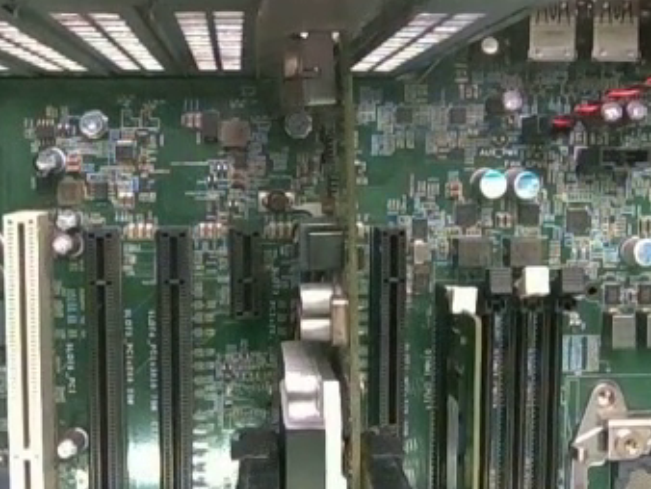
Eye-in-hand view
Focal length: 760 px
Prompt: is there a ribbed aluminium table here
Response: no

Prompt: Can you tell how far the capacitors at (494, 183) is from the camera? Reply in plain English.
Response: From the lens, the capacitors at (494, 183) are about 8.7 in away.

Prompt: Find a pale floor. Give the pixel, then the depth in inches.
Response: I don't see a pale floor.

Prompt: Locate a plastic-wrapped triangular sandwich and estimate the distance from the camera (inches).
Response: No plastic-wrapped triangular sandwich in view, so I can't say.

